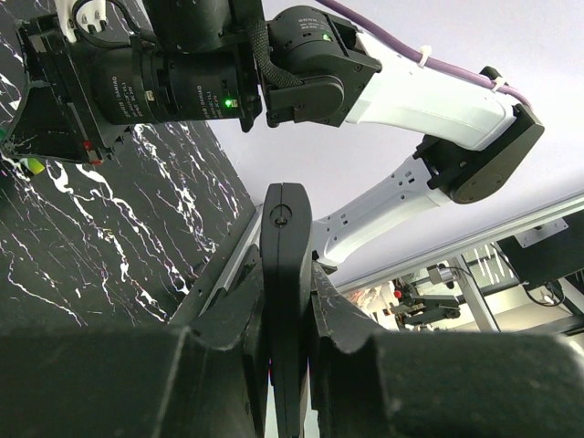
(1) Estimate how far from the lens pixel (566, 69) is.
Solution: About 0.695m.
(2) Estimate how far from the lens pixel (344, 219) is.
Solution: About 0.495m.
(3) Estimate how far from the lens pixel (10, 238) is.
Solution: About 0.271m.
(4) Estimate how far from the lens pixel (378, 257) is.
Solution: About 0.912m.
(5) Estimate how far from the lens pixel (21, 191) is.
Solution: About 0.295m.
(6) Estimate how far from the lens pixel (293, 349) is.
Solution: About 0.099m.
